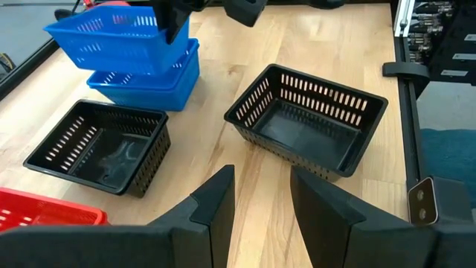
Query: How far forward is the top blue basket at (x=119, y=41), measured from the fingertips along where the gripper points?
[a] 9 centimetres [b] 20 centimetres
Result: b
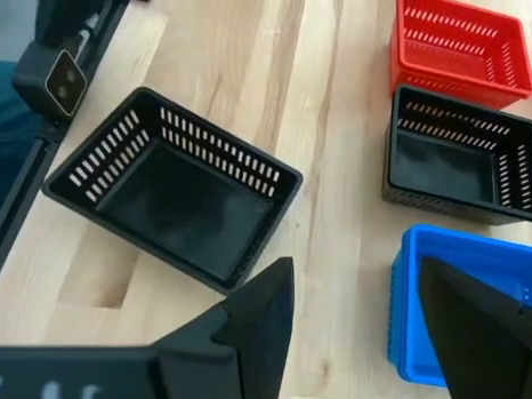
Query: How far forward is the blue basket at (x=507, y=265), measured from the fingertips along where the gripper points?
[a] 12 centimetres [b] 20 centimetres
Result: b
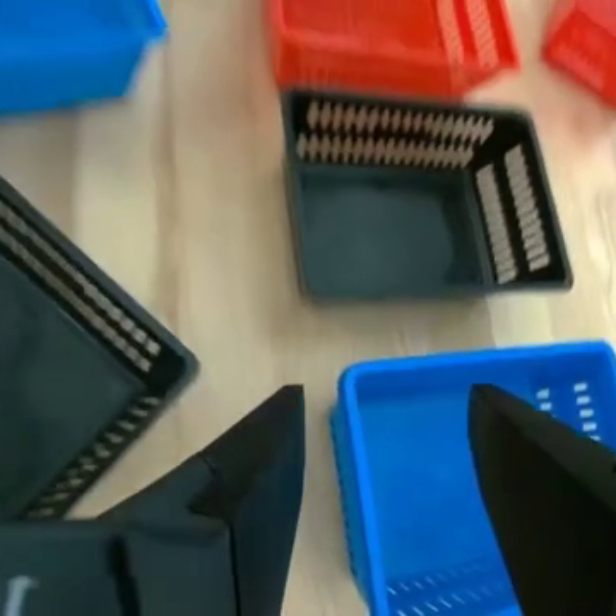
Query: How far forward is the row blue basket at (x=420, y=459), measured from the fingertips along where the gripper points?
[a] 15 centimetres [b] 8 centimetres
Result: a
